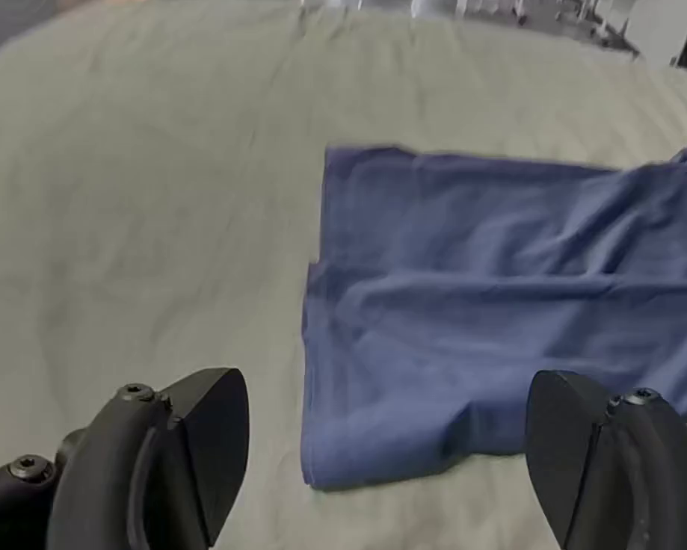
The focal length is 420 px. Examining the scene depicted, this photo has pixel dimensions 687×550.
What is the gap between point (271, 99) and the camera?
0.518 meters

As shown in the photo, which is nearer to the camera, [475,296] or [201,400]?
[201,400]

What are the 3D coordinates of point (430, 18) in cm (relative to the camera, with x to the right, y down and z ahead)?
(20.3, -60.8, 86.9)

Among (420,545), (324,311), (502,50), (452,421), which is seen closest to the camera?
(420,545)

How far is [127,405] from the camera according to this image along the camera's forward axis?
8.2 cm

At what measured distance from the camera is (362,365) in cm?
27.8

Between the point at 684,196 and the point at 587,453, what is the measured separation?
511mm

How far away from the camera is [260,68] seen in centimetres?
58.7

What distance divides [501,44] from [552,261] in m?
0.669

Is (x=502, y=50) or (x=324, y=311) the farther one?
(x=502, y=50)

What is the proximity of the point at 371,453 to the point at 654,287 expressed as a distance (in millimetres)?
290

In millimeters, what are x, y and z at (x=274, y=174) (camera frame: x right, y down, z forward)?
(-69, -98, 411)

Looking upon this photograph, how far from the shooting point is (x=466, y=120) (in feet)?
1.698

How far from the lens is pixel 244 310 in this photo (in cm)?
30.5

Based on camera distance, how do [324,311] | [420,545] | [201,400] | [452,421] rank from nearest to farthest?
[201,400], [420,545], [452,421], [324,311]

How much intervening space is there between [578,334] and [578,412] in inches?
9.63

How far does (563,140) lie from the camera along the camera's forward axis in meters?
0.508

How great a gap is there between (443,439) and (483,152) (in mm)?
347

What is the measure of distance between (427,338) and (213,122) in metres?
0.357

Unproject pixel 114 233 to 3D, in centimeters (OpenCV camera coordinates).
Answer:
(-20.1, -2.8, 34.3)

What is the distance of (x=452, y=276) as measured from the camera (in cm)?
33.3

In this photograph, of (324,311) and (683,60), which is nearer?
(324,311)

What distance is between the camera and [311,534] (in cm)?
20.9
